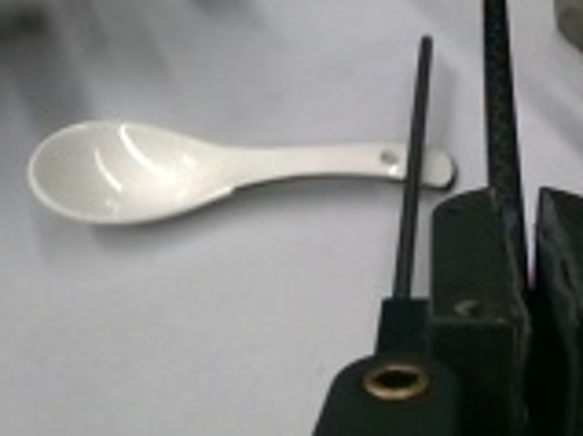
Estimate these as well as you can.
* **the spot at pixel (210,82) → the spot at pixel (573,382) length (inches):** 10.3
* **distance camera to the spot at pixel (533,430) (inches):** 3.1
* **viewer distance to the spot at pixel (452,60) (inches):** 11.2
